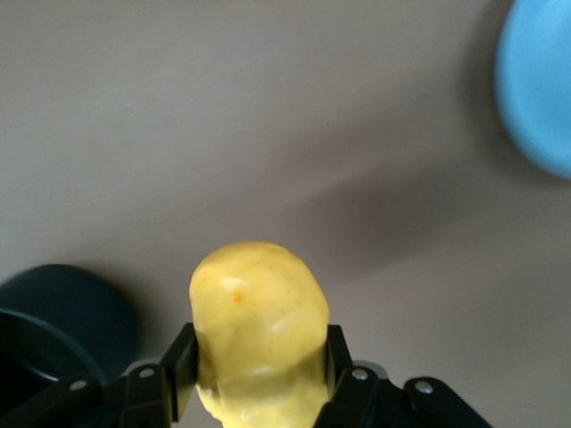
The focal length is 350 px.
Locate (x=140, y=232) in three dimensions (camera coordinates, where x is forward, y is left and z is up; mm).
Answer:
(334, 143, -16)

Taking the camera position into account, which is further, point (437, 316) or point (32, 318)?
point (437, 316)

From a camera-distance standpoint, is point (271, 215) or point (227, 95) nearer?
point (227, 95)

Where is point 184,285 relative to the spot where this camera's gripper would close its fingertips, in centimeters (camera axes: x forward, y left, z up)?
(18.7, 9.5, -1.2)

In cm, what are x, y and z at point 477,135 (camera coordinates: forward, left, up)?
(29.5, -16.3, 6.9)

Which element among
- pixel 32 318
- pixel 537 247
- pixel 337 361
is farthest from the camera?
pixel 537 247

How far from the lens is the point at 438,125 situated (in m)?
0.29

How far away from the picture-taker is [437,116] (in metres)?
0.29

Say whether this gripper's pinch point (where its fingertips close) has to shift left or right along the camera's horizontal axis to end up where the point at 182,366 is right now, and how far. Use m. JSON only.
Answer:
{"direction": "left", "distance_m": 0.028}

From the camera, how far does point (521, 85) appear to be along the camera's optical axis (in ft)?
0.90

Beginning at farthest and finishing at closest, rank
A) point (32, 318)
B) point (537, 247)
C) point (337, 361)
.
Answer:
point (537, 247), point (32, 318), point (337, 361)

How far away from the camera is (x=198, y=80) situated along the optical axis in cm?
29.0

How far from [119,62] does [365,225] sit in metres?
0.26

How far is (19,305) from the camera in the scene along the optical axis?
10.87 inches

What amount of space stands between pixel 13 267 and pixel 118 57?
0.24m

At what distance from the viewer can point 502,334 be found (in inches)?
14.02

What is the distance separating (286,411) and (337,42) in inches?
10.36

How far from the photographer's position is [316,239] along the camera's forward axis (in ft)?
1.08

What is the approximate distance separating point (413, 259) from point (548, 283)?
5.39 inches

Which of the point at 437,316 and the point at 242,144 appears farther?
the point at 437,316

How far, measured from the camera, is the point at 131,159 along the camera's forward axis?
1.025ft

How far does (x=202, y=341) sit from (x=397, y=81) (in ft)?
0.83

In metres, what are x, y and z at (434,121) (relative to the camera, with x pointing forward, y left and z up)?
(0.293, -0.125, 0.080)

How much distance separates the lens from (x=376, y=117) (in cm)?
29.4

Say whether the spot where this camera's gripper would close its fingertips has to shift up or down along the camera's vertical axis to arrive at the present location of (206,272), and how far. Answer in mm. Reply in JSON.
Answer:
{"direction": "up", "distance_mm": 37}

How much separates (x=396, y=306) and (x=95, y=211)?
31.1cm

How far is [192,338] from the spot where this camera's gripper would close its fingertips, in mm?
37
